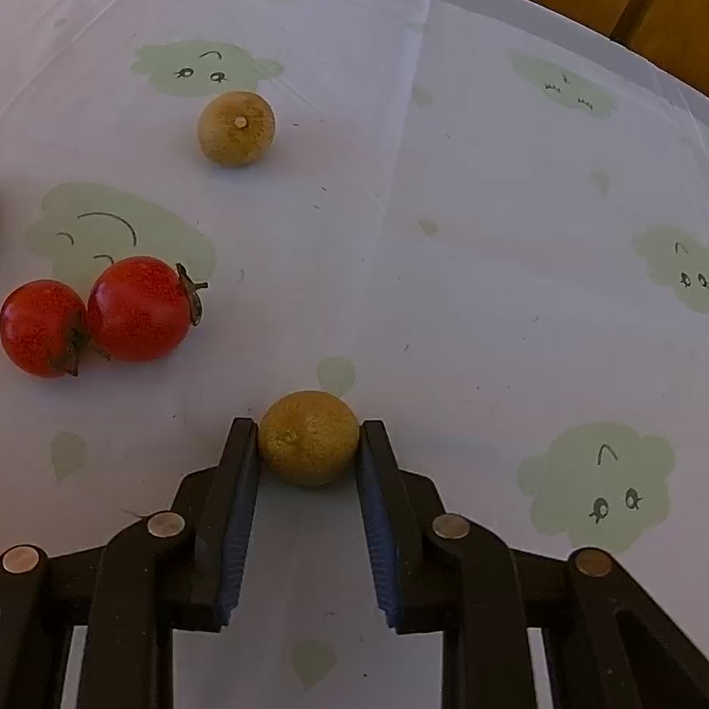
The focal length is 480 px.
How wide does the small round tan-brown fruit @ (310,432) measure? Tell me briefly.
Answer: About 0.9 inches.
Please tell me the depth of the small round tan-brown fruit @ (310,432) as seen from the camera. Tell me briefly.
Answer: It's about 4.3 inches away.
